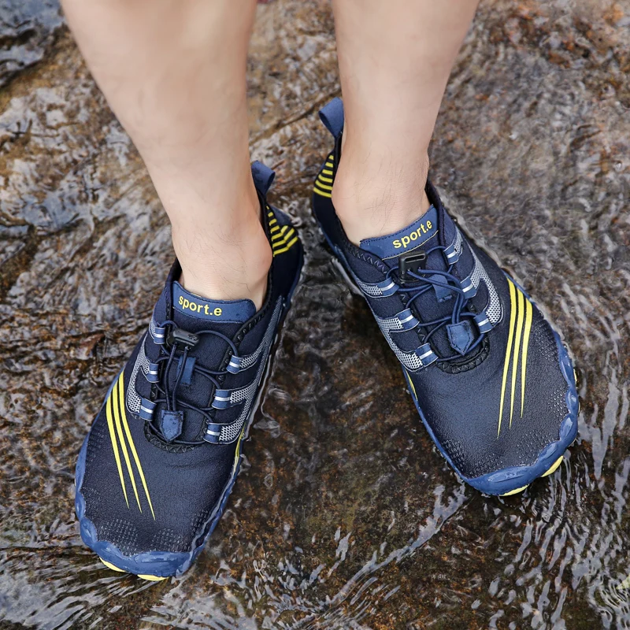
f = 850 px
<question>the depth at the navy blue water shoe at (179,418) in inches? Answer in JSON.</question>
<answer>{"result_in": 22.0}</answer>
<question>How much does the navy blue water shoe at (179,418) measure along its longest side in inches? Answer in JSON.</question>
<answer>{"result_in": 11.0}</answer>
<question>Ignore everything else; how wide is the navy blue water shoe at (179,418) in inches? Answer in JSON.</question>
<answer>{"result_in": 3.6}</answer>
